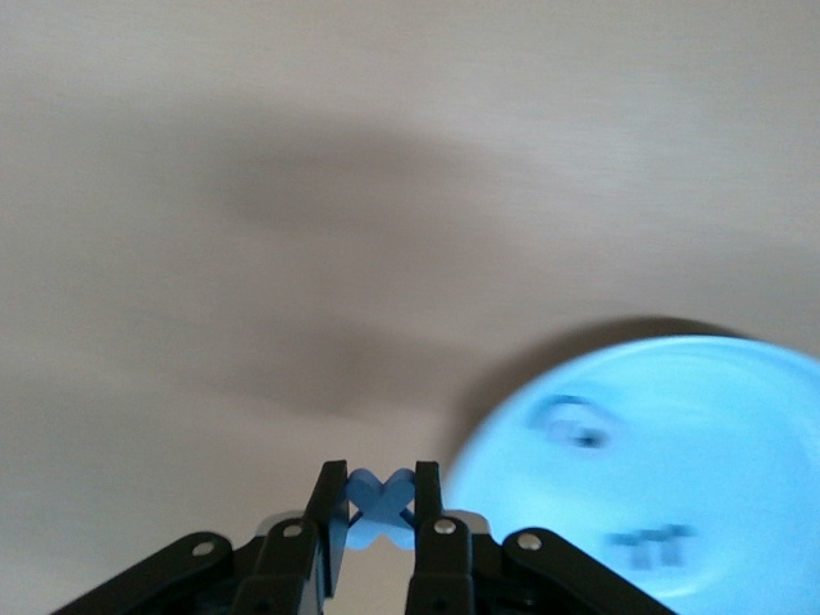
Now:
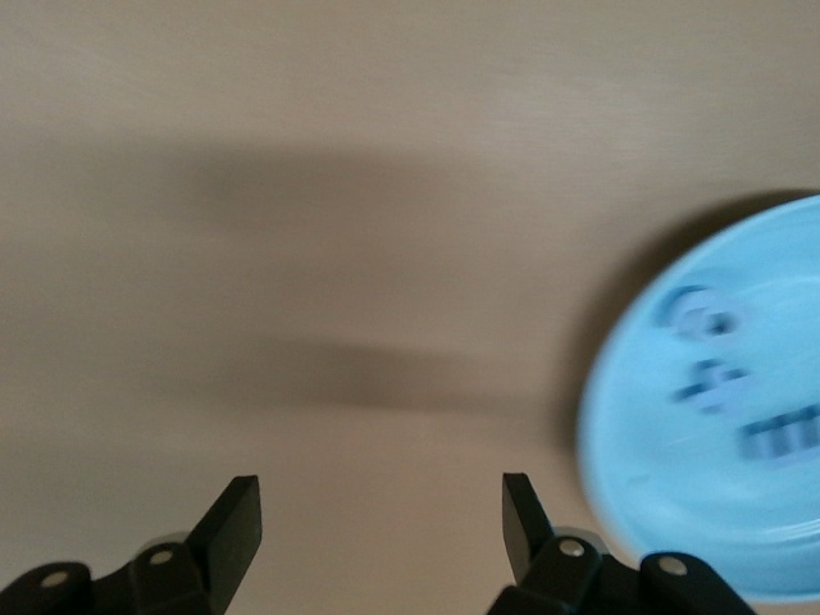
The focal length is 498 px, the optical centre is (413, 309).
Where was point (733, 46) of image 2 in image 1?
[626, 174]
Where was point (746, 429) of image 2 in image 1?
[608, 539]
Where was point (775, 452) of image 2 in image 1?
[633, 565]
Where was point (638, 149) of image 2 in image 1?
[525, 256]
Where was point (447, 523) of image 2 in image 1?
hidden
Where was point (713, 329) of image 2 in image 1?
[581, 440]
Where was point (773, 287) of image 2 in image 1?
[645, 409]
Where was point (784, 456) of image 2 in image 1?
[642, 571]
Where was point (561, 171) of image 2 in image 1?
[448, 265]
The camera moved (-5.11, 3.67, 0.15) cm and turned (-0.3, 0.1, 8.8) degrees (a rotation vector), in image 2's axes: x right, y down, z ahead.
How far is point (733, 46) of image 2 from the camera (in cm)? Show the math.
Same point in image 1: (626, 174)
Lens distortion: small
Without the rotation = (626, 174) rotated by (0.3, -0.1, -8.8) degrees = (602, 140)
Shift in x = 602 - 733 = -131 px
Pixels from centre = 602 - 413 = 189 px
Depth = (focal length * move right - pixels from centre * move ahead) / shift = (498 * (-5.11) - 189 * 0.15) / (-131) = (-2544.78 - 28.35) / (-131) = -2573.13 / (-131) = 19.6 cm
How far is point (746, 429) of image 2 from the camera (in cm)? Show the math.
Same point in image 1: (608, 539)
Lens distortion: small
Without the rotation = (608, 539) rotated by (0.3, -0.1, -8.8) degrees = (639, 503)
Shift in x = 639 - 746 = -107 px
Pixels from centre = 639 - 413 = 226 px
Depth = (focal length * move right - pixels from centre * move ahead) / shift = (498 * (-5.11) - 226 * 0.15) / (-107) = (-2544.78 - 33.9) / (-107) = -2578.68 / (-107) = 24.1 cm
